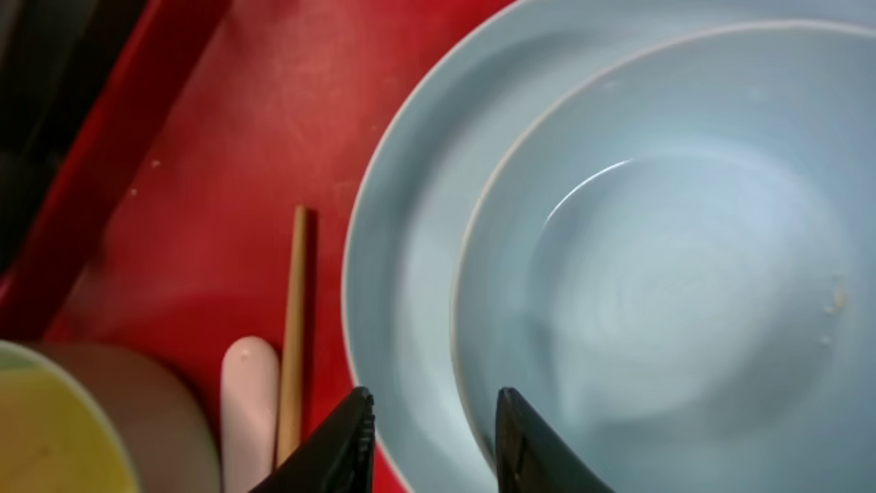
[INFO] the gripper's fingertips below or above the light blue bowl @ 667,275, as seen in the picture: below
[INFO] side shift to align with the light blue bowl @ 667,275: 71 millimetres right
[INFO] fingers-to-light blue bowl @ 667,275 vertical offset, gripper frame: 7 millimetres up
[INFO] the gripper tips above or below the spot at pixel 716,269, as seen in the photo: below
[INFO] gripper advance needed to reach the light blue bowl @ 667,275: 47 millimetres
